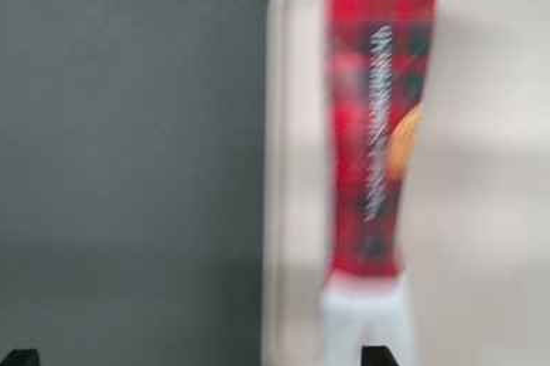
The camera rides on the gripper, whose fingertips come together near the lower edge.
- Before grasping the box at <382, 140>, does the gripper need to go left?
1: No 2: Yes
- 1
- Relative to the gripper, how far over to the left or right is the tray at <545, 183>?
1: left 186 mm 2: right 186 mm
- 2
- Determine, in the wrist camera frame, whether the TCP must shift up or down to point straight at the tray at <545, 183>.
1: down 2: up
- 2
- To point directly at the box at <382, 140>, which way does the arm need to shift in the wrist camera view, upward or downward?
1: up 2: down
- 1
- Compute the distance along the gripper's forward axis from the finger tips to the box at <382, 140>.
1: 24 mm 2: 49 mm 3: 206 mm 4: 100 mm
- 4
